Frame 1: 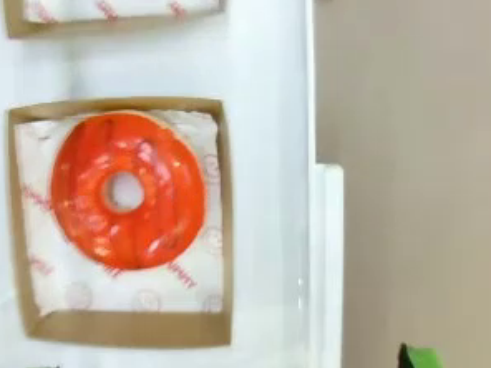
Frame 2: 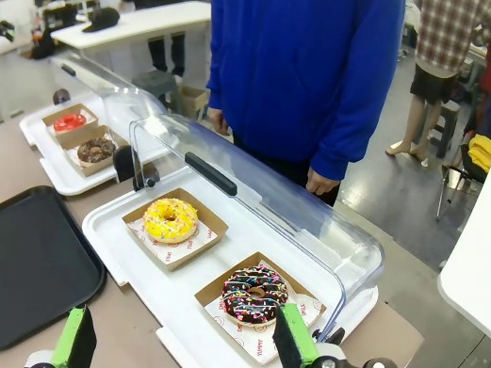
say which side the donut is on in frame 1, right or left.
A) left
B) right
A
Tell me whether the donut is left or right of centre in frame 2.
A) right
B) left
B
